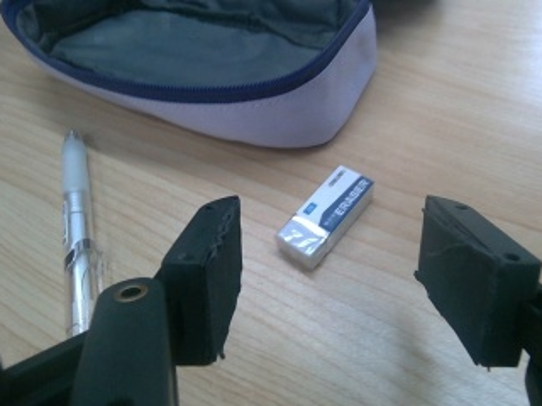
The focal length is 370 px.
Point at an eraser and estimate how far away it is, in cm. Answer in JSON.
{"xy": [310, 234], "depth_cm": 13.9}
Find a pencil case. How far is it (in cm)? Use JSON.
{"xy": [249, 71], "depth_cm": 21.4}
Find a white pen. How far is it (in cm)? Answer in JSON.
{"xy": [83, 257], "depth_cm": 14.8}
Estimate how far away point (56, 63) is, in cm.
18.8
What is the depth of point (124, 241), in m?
0.16
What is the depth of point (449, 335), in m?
0.12
